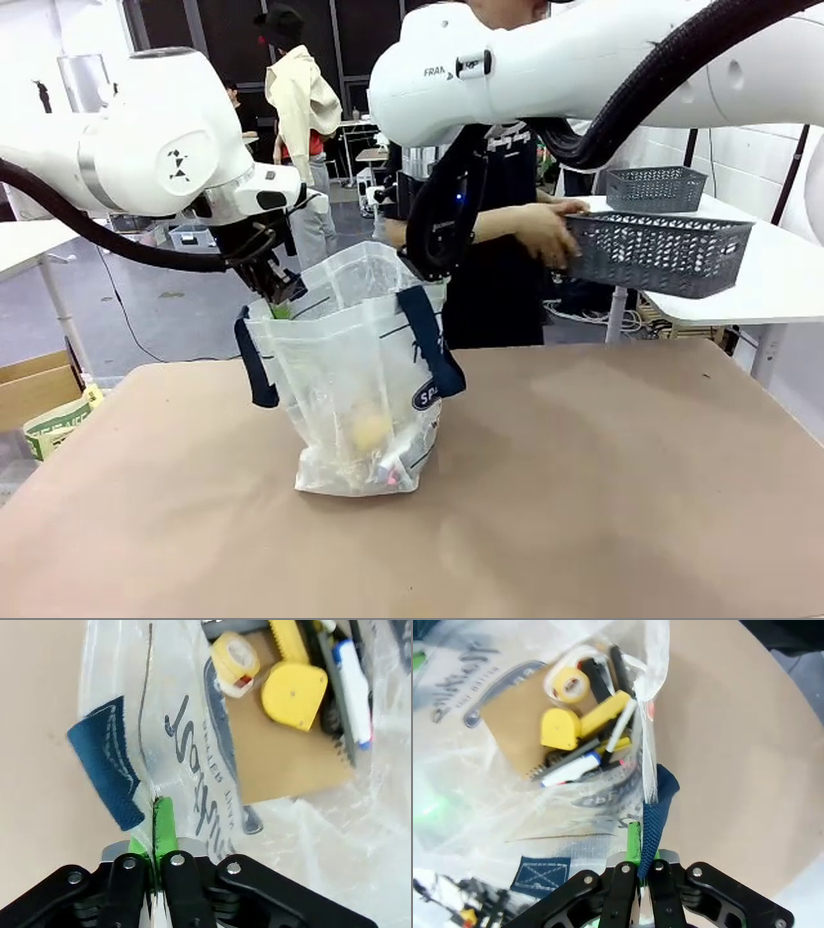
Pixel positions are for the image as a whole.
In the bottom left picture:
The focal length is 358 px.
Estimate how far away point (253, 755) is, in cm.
32.1
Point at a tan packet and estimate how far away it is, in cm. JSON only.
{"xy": [292, 759], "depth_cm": 32.2}
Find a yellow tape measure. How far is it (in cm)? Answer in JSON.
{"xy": [293, 689], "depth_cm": 30.5}
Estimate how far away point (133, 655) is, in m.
0.136
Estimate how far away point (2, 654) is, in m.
0.385
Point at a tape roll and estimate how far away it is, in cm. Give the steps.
Pixel: (233, 663)
Edges: (226, 631), (246, 693)
Apparent size = √((246 − 226)² + (693 − 631)²) = 65 px
Real size ≈ 5.8 cm
Distance from the camera = focal length × real size ÷ apparent size = 358 × 5.8 ÷ 65 = 31.9 cm
